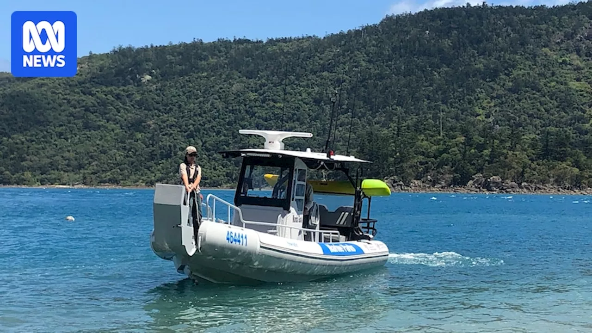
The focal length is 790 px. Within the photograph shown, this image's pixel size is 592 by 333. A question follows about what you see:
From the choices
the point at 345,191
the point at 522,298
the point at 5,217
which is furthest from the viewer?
the point at 5,217

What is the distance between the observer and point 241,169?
17.9 meters

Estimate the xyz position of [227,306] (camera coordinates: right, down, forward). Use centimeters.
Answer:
(-132, 269, 1516)

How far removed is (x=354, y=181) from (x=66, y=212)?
154 ft

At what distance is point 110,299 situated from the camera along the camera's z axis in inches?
647

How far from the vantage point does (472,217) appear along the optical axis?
57.1 m

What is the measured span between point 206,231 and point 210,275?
68.6 inches

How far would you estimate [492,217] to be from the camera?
57.4 m

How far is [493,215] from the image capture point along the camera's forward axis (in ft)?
195

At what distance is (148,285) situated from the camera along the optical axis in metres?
18.4

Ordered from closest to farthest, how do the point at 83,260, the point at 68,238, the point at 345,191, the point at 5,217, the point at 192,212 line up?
the point at 192,212, the point at 345,191, the point at 83,260, the point at 68,238, the point at 5,217

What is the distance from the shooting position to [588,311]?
15.6 metres

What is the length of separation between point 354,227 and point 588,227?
29.7 meters

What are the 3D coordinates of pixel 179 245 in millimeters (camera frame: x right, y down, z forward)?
(-2137, 1449, 14539)

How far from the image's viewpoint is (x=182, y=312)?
14.8m

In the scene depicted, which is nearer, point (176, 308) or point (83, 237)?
point (176, 308)

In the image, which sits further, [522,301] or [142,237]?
[142,237]

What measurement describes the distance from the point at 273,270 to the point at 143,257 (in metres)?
9.78

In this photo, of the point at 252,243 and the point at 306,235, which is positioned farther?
the point at 306,235

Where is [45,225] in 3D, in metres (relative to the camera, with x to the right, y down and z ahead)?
(-14.27, 3.38, 45.00)

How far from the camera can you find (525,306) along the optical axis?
16141 millimetres

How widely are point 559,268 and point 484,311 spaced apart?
8.50 m

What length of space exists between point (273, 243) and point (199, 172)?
2517 millimetres
